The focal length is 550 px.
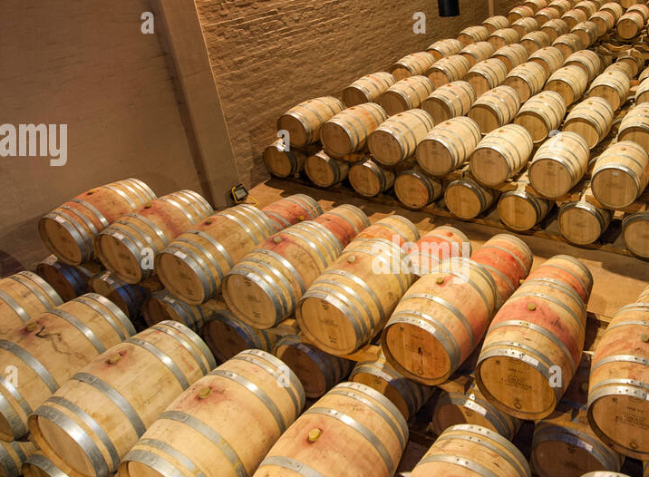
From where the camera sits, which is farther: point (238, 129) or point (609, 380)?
point (238, 129)

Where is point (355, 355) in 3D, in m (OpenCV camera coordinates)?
(0.26, 0.93, 4.25)

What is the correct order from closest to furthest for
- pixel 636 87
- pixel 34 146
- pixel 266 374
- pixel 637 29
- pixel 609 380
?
pixel 609 380, pixel 266 374, pixel 34 146, pixel 636 87, pixel 637 29

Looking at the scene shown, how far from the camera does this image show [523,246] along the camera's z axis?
4703 mm

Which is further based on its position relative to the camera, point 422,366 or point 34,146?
point 34,146

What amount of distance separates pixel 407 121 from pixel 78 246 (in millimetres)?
4399

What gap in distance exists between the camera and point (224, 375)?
3662 millimetres

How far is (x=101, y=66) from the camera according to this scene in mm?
7390

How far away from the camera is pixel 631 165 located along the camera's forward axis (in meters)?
5.75

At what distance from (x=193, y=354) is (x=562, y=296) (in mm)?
2704

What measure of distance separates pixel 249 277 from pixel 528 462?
2.61 metres

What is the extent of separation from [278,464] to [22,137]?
5339 mm

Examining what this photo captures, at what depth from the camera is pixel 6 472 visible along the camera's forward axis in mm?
4586

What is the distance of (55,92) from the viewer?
701 centimetres

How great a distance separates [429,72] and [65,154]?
5.93m

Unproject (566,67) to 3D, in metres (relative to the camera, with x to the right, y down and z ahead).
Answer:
(4.20, -2.94, 9.27)

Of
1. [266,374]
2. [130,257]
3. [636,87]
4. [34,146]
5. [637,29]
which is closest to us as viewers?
[266,374]

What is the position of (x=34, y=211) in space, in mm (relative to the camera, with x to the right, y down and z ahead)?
(-3216, -246, 7019)

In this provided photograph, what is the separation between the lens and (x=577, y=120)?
24.0 feet

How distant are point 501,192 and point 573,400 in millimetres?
4295

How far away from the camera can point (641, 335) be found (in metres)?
3.08

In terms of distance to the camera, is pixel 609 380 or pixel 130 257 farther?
pixel 130 257

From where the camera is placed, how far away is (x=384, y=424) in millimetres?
3194
